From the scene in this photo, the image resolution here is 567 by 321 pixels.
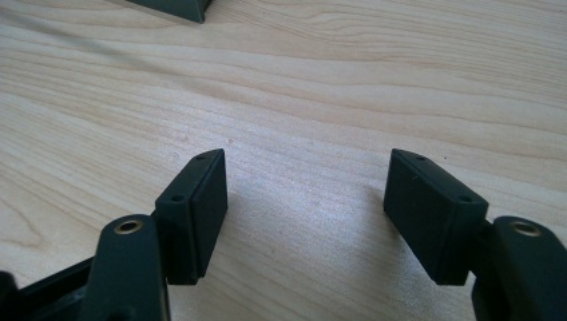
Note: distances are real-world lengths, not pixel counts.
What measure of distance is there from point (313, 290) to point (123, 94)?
4.63 inches

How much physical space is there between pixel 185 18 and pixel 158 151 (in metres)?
0.085

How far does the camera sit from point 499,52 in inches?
5.82

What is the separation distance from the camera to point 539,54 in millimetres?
147

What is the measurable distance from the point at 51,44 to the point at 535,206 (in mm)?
232

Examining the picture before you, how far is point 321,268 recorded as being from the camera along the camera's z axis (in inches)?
3.81

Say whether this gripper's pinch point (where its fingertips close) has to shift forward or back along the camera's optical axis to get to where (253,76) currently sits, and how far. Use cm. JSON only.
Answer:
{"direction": "forward", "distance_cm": 2.6}

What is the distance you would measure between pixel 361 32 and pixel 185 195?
133mm

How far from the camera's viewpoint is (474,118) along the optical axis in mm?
128

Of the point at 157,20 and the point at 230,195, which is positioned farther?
the point at 157,20

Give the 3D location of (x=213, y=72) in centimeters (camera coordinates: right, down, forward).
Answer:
(-3.4, -4.2, 14.0)

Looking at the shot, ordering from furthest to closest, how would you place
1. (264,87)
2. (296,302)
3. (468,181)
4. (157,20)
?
(157,20)
(264,87)
(468,181)
(296,302)

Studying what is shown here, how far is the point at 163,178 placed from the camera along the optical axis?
0.370 feet

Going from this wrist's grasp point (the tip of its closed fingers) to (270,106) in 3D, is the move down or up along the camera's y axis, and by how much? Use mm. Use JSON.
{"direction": "up", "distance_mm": 31}

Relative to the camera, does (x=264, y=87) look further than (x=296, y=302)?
Yes

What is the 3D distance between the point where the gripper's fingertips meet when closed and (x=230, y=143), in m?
0.034

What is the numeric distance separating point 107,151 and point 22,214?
0.036m

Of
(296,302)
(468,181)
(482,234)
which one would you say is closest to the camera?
(482,234)

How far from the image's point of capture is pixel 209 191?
0.249ft

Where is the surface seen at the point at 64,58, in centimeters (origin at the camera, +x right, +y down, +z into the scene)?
(-11.0, -5.1, 14.5)

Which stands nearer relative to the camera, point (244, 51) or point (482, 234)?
point (482, 234)

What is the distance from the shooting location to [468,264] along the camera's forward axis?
0.066 m

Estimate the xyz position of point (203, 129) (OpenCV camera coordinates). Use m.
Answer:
(-0.034, -0.013, 0.124)

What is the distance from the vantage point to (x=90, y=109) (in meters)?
0.129

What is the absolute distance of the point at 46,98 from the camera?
133 millimetres

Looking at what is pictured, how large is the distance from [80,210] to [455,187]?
122 millimetres

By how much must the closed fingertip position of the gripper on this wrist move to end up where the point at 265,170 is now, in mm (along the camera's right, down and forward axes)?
(-16, -2, 2)
